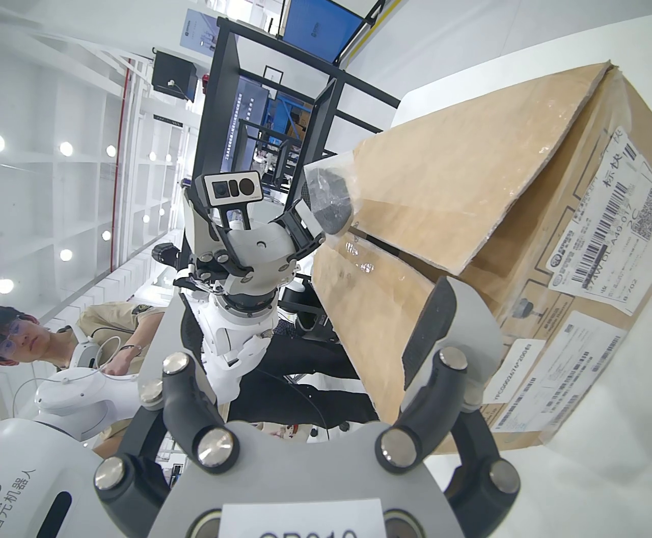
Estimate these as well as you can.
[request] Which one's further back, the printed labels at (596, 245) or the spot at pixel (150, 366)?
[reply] the printed labels at (596, 245)
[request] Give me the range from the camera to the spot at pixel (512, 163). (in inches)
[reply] about 5.0 inches
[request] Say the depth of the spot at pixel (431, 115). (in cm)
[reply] about 21.3 centimetres
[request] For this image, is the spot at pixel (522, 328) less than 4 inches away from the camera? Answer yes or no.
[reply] no
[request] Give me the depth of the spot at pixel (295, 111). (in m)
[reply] about 3.037 metres
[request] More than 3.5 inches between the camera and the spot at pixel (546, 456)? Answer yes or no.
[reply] yes
